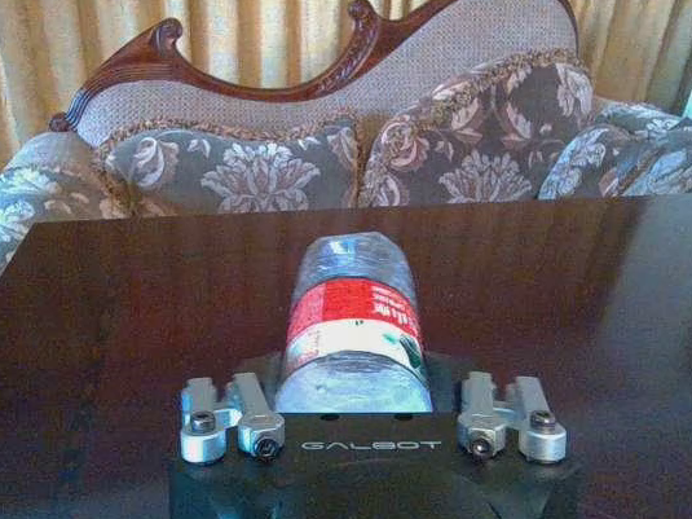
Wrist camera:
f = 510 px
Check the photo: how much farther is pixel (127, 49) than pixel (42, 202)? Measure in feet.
approximately 1.3 ft
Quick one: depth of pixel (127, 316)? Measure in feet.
approximately 1.0 ft
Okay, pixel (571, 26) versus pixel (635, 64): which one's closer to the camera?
pixel (571, 26)
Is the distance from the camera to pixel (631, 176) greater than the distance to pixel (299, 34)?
no
